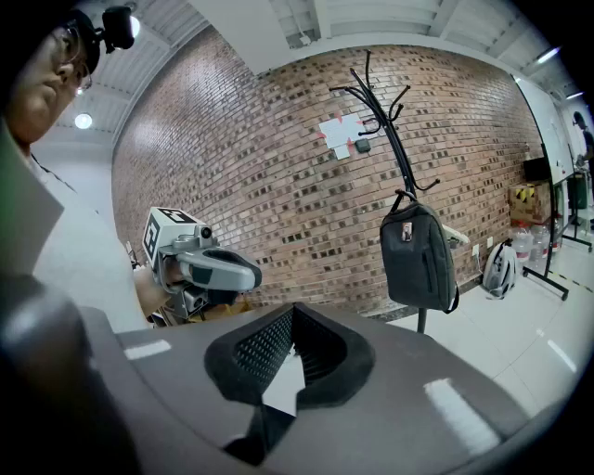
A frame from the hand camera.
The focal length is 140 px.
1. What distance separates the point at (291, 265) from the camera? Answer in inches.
44.2 inches
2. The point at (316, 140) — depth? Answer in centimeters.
89.4 centimeters
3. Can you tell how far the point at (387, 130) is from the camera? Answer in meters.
0.476 meters
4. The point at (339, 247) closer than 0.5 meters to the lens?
no
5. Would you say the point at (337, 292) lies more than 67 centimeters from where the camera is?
yes
